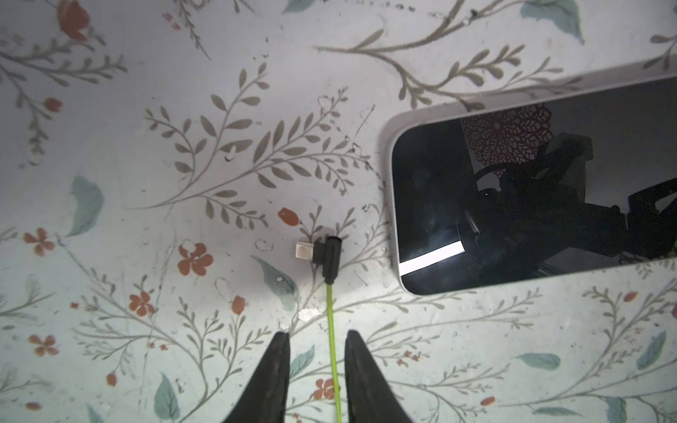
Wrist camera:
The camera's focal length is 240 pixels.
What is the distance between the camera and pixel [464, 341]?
Around 119 millimeters

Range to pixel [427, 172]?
Around 97 millimeters

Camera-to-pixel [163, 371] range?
Around 126 millimeters

